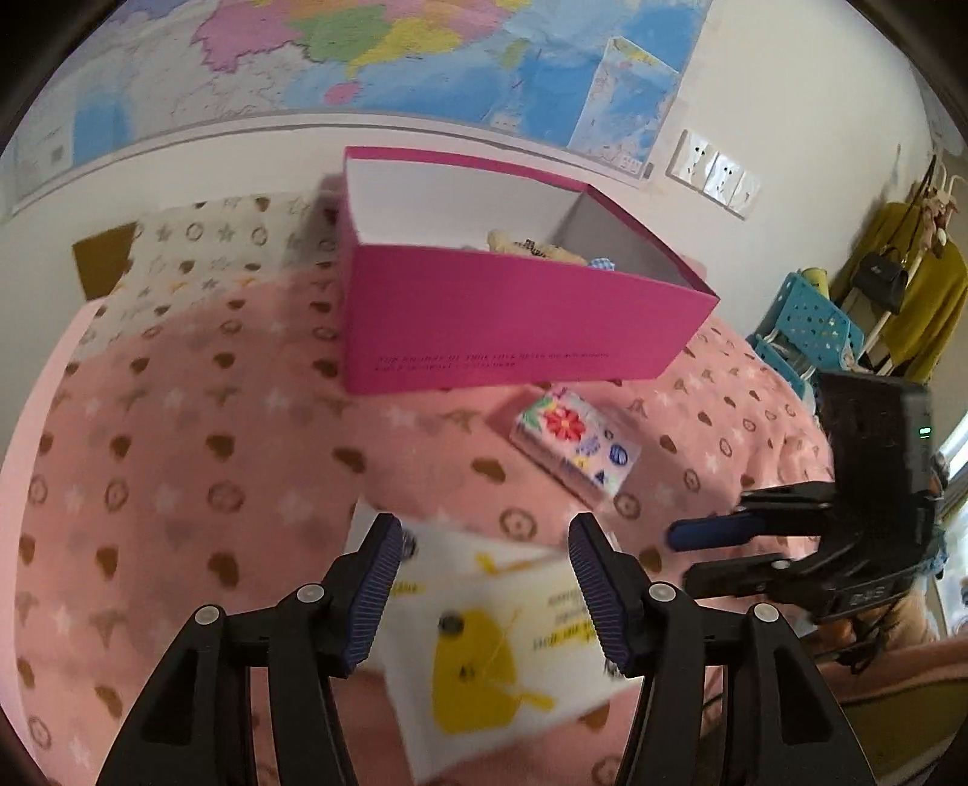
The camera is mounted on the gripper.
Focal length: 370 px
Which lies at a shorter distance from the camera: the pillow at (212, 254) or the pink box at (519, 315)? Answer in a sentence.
When the pillow at (212, 254) and the pink box at (519, 315) are compared by distance to the camera, the closer is the pink box.
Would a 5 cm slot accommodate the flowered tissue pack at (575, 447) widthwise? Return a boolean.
False
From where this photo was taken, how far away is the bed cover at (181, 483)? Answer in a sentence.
The estimated depth of the bed cover at (181, 483) from the camera is 15.1 cm.
